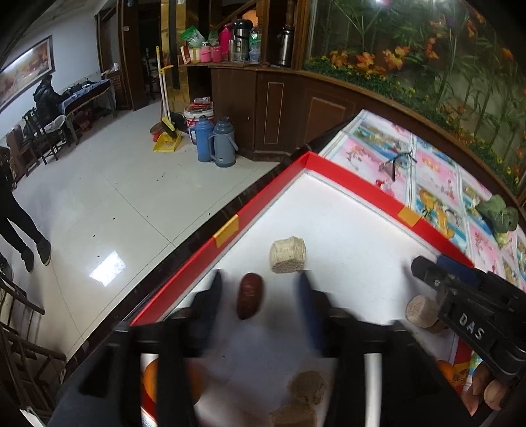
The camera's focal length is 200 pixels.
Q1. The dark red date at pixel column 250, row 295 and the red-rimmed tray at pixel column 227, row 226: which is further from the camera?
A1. The red-rimmed tray.

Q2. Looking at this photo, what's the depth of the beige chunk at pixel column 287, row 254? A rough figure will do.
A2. 13 cm.

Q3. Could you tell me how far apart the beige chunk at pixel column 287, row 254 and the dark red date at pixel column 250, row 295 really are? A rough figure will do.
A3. 4 cm.

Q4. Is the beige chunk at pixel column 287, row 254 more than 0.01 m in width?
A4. Yep.

